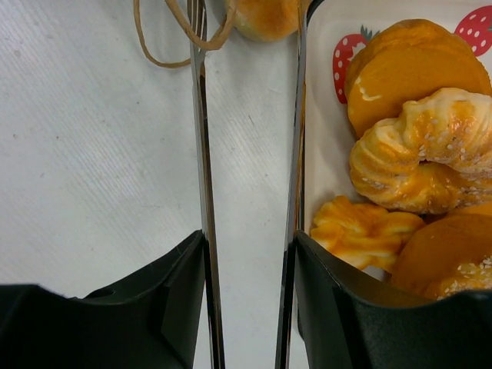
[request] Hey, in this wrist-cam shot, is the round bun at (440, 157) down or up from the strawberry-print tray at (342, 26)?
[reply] Down
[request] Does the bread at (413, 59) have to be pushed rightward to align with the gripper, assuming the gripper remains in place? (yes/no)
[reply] No
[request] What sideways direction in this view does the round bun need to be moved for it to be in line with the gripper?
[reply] Left
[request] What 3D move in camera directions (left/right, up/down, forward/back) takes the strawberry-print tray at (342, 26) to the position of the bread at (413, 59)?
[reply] Right 2.5cm, then down 5.9cm, then back 7.0cm
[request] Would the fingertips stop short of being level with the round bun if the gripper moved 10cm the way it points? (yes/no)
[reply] No
